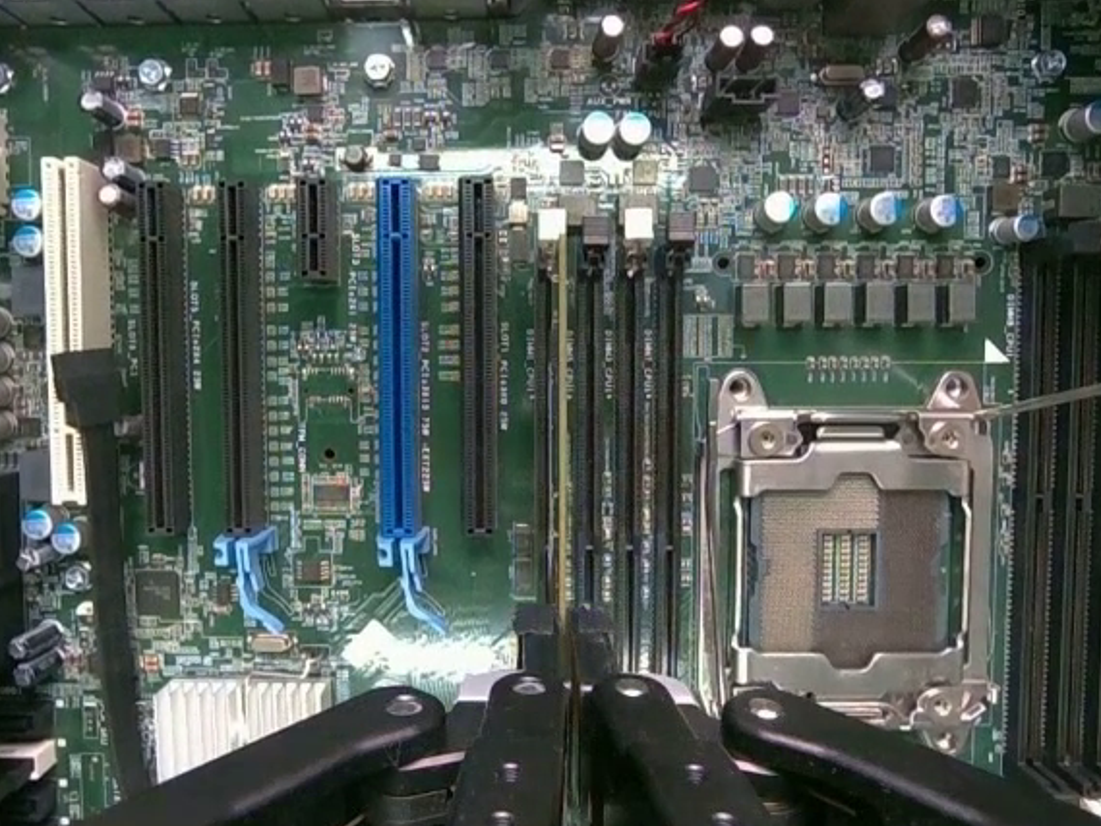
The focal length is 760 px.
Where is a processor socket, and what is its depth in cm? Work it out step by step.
Location: (852, 571)
Edges: (734, 562), (990, 560)
Apparent size = √((990 − 734)² + (562 − 560)²) = 256 px
True size ≈ 6.8 cm
Depth = focal length × true size ÷ apparent size = 760 × 6.8 ÷ 256 = 20.2 cm
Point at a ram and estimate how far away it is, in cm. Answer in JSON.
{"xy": [558, 428], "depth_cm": 19.4}
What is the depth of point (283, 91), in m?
0.197
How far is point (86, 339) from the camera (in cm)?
18.7
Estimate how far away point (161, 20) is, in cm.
19.5
